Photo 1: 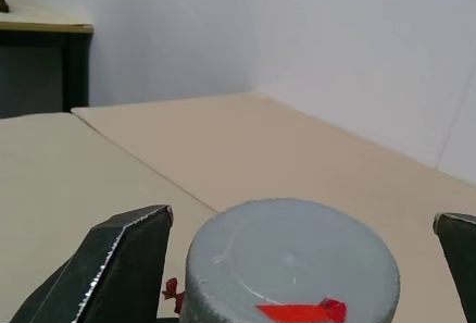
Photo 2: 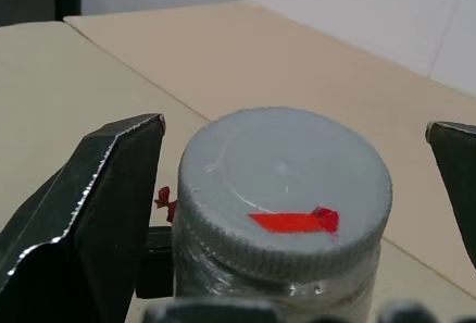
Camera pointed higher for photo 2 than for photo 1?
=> no
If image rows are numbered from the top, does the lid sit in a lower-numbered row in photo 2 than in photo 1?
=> yes
